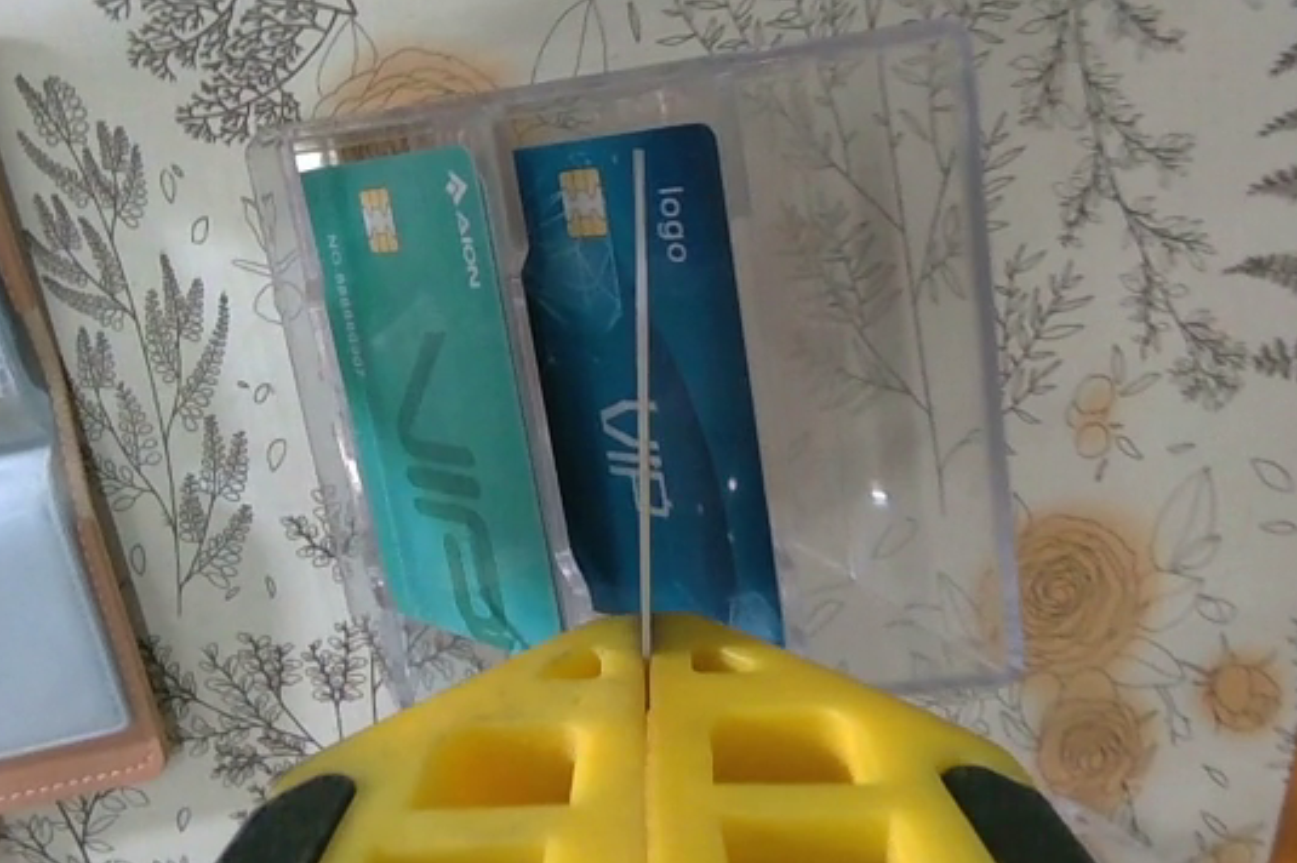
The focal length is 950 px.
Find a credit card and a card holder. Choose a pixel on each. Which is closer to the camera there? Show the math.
Credit card: at (401, 226), depth ≈ 15.7 cm
Card holder: at (8, 694), depth ≈ 18.7 cm
Comparison: 15.7 < 18.7
Closer to the camera: credit card
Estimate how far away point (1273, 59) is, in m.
0.20
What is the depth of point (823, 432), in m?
0.20
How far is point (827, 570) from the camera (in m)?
0.21
